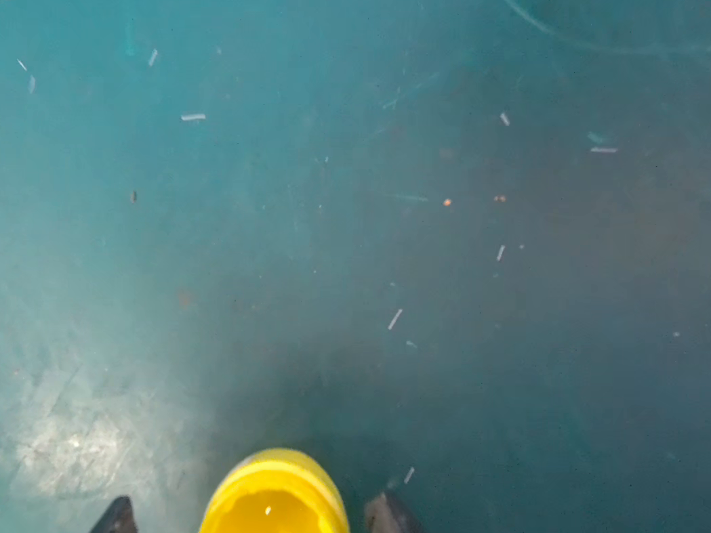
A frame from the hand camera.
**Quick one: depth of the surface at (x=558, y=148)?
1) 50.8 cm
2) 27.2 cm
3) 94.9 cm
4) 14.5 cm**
4

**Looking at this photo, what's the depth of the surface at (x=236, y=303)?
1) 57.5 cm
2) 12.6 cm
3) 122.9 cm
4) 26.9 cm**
2

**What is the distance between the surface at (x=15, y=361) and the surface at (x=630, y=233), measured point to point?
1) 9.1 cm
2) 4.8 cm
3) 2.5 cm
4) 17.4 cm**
4

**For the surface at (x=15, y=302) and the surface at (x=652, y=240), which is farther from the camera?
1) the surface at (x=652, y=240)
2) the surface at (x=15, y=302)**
1

